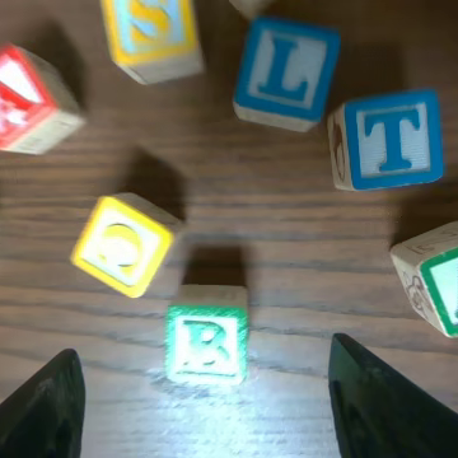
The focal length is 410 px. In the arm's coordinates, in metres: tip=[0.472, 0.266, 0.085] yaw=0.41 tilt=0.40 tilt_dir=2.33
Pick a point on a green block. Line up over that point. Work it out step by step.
Green block: at (208, 330)
Going straight down, the gripper lands at: (216, 313)
Gap right in the image: about -0.003 m
Gap up in the image: about -0.006 m
Image right, in the arm's axes = (cos(yaw), sin(yaw)) = (cos(0.41), sin(0.41)) = (0.917, 0.399)
Image up, in the arm's axes = (-sin(yaw), cos(yaw)) = (-0.399, 0.917)
Move = gap right * image right + gap up * image up = -0.003 * (0.917, 0.399) + (-0.006) * (-0.399, 0.917) = (0.000, -0.007) m
Target = tip + move = (0.472, 0.266) + (0.000, -0.007) = (0.472, 0.259) m
Distance to move = sqrt(0.000^2 + (-0.007)^2) = 0.007 m
Lined up already (within 0.02 m)? 0.007 < 0.02, so yes
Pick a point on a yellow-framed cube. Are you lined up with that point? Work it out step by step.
Yellow-framed cube: at (126, 241)
Going straight down, the gripper lands at: (216, 313)
Gap right in the image: about -0.033 m
Gap up in the image: about 0.026 m
Image right, in the arm's axes = (cos(yaw), sin(yaw)) = (cos(0.41), sin(0.41)) = (0.917, 0.399)
Image up, in the arm's axes = (-sin(yaw), cos(yaw)) = (-0.399, 0.917)
Move = gap right * image right + gap up * image up = -0.033 * (0.917, 0.399) + 0.026 * (-0.399, 0.917) = (-0.041, 0.011) m
Target = tip + move = (0.472, 0.266) + (-0.041, 0.011) = (0.431, 0.277) m
Distance to move = sqrt((-0.041)^2 + 0.011^2) = 0.042 m
Lined up (within 0.02 m)? 0.042 >= 0.02, so no
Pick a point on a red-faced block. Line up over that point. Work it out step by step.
Red-faced block: at (15, 94)
Going straight down, the gripper lands at: (216, 313)
Gap right in the image: about -0.075 m
Gap up in the image: about 0.079 m
Image right, in the arm's axes = (cos(yaw), sin(yaw)) = (cos(0.41), sin(0.41)) = (0.917, 0.399)
Image up, in the arm's axes = (-sin(yaw), cos(yaw)) = (-0.399, 0.917)
Move = gap right * image right + gap up * image up = -0.075 * (0.917, 0.399) + 0.079 * (-0.399, 0.917) = (-0.100, 0.043) m
Target = tip + move = (0.472, 0.266) + (-0.100, 0.043) = (0.372, 0.309) m
Distance to move = sqrt((-0.100)^2 + 0.043^2) = 0.109 m
Lined up already (within 0.02 m)? 0.109 >= 0.02, so no
